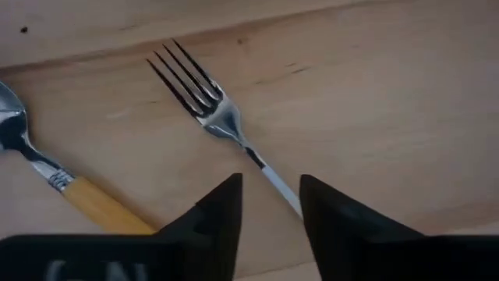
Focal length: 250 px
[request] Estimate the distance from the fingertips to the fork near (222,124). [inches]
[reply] 2.1 in
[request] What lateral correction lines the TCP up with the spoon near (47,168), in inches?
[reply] 4.8 in to the left
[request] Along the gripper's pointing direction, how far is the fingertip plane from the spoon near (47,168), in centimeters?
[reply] 2.7 cm
